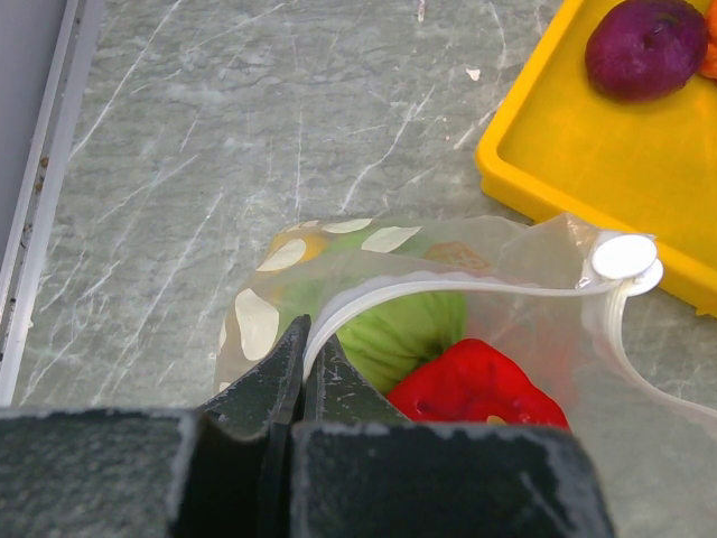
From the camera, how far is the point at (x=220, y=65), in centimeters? Approximately 39.9 cm.
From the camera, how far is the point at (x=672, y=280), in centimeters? Approximately 32.2 cm.
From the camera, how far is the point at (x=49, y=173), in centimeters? Approximately 38.4 cm.
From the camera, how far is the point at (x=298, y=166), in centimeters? Approximately 37.8 cm.
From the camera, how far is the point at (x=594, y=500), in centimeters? Approximately 3.2 cm.
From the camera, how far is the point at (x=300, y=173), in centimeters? Approximately 37.7 cm.
